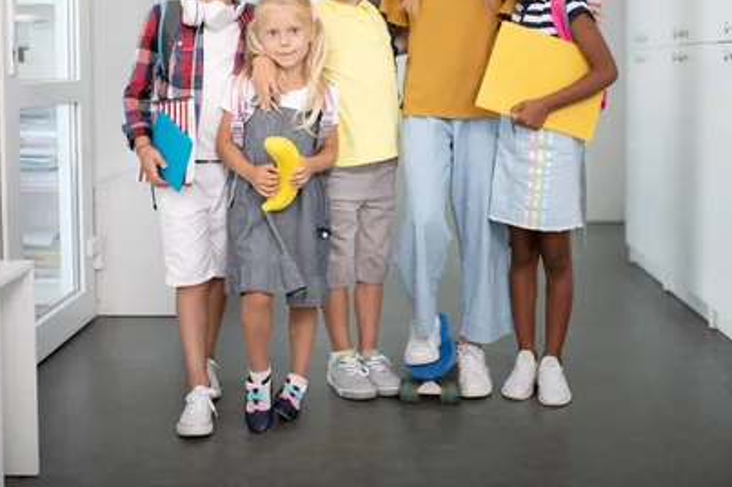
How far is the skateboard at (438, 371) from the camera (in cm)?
244.1
